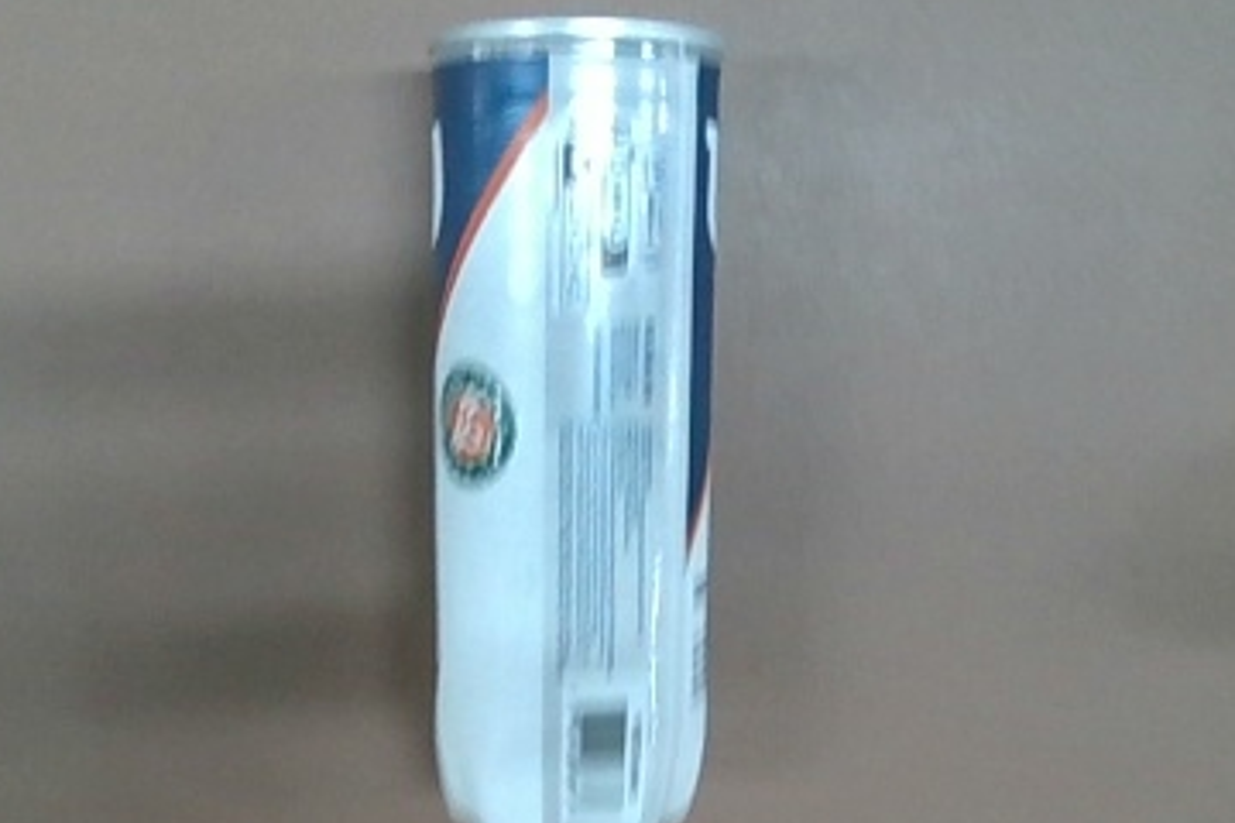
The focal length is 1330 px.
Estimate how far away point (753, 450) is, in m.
0.389
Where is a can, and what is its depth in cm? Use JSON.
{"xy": [574, 125], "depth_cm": 29.9}
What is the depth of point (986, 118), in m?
0.368
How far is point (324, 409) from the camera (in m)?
0.385
